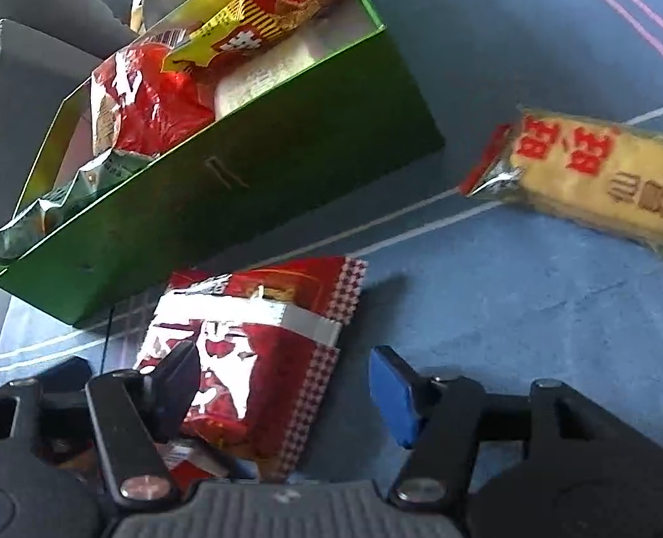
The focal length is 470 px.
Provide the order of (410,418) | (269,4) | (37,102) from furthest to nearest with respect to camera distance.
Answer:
(37,102) → (269,4) → (410,418)

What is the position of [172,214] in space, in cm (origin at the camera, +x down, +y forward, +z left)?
(-2.6, 21.9, 7.7)

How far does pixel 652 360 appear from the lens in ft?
0.404

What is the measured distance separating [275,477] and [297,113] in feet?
0.449

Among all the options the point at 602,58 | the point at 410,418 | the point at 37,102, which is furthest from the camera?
the point at 37,102

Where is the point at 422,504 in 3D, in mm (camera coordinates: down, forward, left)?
(31, 56, -13)

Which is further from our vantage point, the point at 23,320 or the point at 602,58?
the point at 23,320

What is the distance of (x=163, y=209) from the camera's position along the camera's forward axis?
21.5 cm

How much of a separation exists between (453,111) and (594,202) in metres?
0.099

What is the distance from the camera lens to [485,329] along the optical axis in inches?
6.27

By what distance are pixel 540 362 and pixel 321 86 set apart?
5.08 inches

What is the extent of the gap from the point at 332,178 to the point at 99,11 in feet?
1.998

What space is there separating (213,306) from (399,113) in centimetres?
10.9

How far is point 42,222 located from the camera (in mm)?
223

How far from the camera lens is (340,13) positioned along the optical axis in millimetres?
268

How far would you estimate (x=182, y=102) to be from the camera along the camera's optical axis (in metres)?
0.293

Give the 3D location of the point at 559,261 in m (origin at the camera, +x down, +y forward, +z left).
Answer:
(-0.002, 0.156, -0.083)

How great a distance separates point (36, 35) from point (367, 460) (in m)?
0.622

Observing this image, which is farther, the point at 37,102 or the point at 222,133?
the point at 37,102

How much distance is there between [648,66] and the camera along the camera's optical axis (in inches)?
6.55

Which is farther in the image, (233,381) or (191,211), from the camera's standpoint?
(191,211)

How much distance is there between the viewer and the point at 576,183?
14.2cm

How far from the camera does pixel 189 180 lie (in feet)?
0.662
